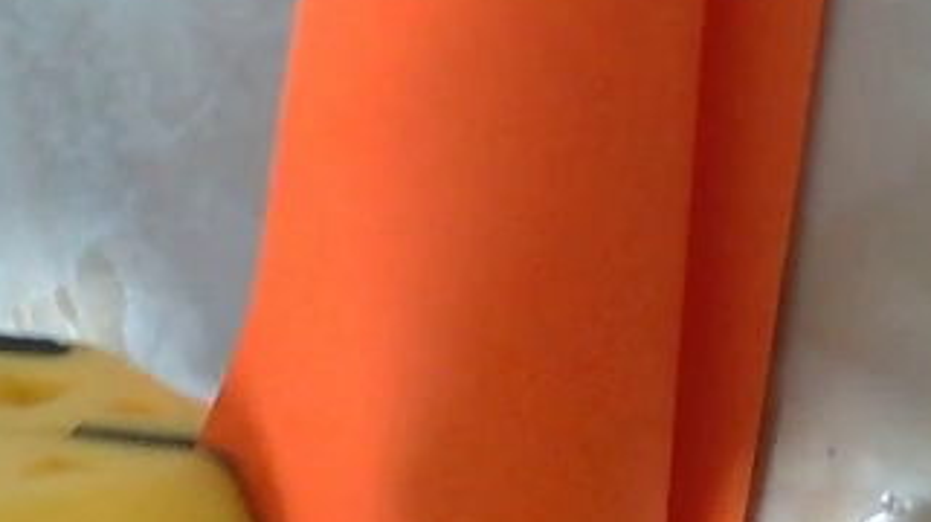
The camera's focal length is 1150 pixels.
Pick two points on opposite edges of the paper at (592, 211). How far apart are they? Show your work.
Real span ≈ 4.5 cm
Edges: (274, 165), (791, 241)
Span in the image = sqrt((791 - 274)^2 + (241 - 165)^2) = 523 px
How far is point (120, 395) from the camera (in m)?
0.117
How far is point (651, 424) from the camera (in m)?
0.094
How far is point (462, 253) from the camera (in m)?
0.093
